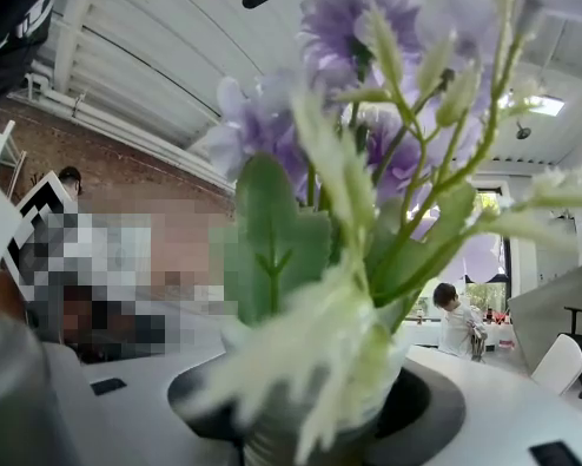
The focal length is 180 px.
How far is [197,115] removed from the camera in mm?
1973

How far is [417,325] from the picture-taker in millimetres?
1953

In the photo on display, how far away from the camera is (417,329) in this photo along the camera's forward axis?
1.920m

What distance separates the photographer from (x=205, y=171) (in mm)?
2619

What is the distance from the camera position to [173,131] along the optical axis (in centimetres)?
220.2

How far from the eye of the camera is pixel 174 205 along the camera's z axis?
8.005 ft

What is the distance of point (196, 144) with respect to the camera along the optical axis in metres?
2.235
